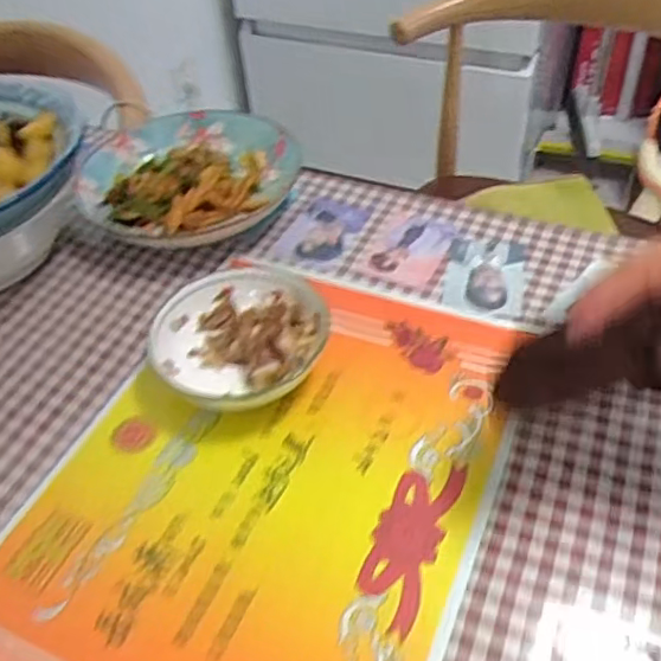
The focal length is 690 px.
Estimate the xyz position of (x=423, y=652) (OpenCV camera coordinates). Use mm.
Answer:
(48, 164, 352)

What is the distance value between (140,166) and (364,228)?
21.8 centimetres

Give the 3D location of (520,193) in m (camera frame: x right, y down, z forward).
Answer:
(0.292, -0.210, 1.055)

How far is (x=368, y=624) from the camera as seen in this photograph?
363 millimetres

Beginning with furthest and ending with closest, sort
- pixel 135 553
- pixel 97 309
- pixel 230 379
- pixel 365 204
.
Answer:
pixel 365 204 > pixel 97 309 > pixel 230 379 > pixel 135 553

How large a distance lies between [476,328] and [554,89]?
182.3cm

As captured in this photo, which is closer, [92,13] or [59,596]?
[59,596]

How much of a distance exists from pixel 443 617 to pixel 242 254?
1.098 feet

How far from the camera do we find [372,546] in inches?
15.57

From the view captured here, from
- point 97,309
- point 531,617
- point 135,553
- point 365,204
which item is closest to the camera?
point 531,617

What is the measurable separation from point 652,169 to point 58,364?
1492 millimetres

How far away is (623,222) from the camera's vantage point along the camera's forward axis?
104.3cm

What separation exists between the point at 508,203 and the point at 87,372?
752 mm

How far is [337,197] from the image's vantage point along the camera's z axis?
2.069 feet

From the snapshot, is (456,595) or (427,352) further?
(427,352)

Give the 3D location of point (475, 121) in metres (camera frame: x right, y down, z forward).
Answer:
(0.354, -0.510, 1.678)

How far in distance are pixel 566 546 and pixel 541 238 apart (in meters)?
0.273

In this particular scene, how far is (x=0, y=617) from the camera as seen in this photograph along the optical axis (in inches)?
14.79

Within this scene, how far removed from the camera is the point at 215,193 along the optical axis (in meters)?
0.604

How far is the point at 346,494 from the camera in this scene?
420 mm

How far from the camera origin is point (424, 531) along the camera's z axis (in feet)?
1.310

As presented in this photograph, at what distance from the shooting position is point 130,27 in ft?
5.777
